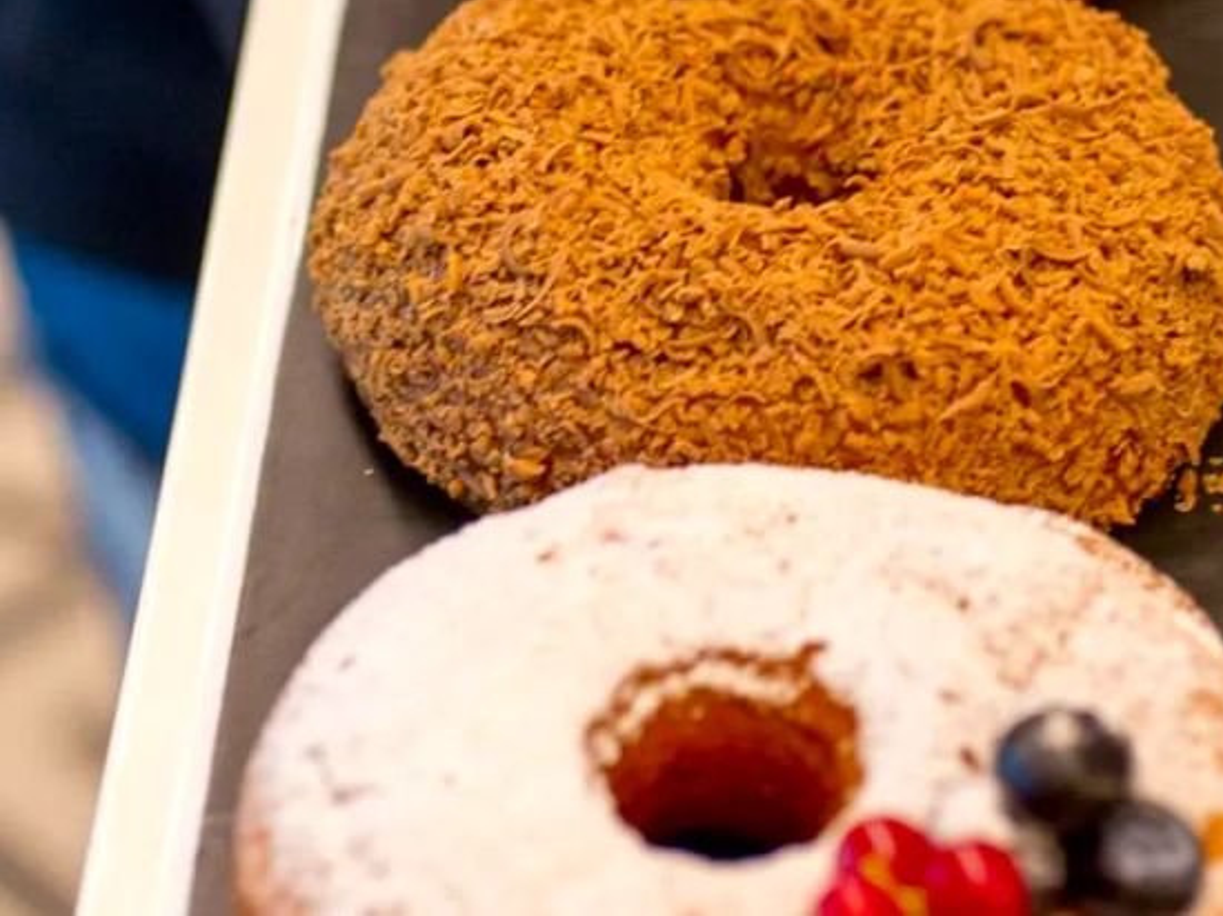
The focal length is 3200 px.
> open gripper how much for the berry garnish at [1061, 768]? Tell me briefly.
Probably around 0.4 inches.
> How far does the camera sit from the berry garnish at [1061, 768]? Answer in a sentence.
The berry garnish at [1061, 768] sits about 10.6 inches away.
> What's the distance from my viewpoint to the brown doughnut crust at [786, 227]? Answer in a sentence.
It's roughly 12.8 inches from the lens.
